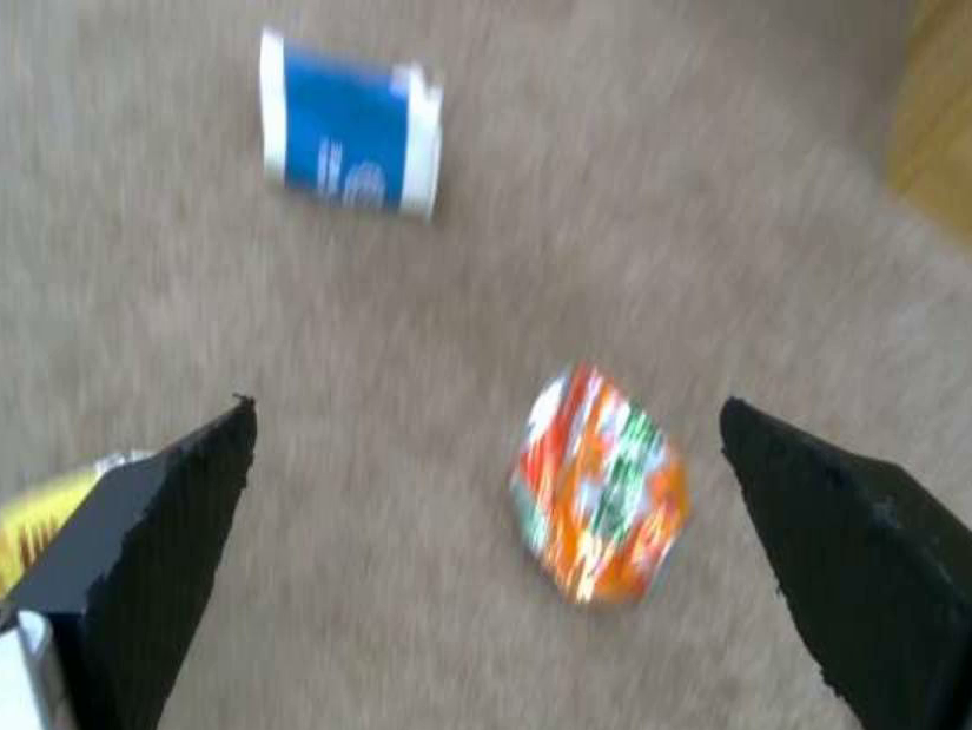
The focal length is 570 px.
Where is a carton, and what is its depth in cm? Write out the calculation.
Position in the image: (346, 124)
Endpoints: (260, 107), (441, 149)
Size in the image = √((441 - 260)² + (149 - 107)²) = 186 px
Real size ≈ 10.9 cm
Distance from the camera = focal length · real size / size in the image = 570 · 10.9 / 186 = 33.4 cm
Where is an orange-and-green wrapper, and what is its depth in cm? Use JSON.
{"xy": [600, 482], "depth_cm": 28.0}
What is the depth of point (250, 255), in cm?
32.5
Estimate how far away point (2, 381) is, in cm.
27.6
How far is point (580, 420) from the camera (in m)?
0.285
